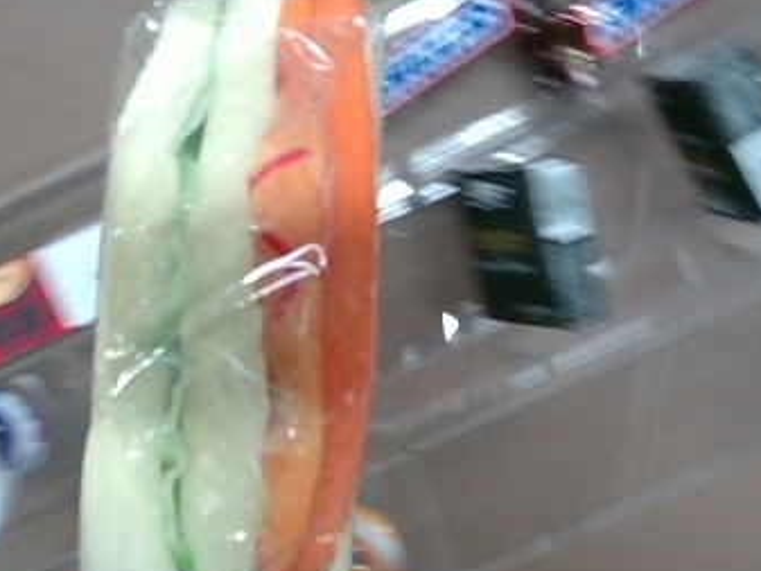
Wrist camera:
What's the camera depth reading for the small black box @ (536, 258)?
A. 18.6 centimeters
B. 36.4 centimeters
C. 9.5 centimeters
B
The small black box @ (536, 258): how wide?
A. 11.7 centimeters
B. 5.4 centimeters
B
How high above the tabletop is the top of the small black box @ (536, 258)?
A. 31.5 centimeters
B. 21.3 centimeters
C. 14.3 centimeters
C
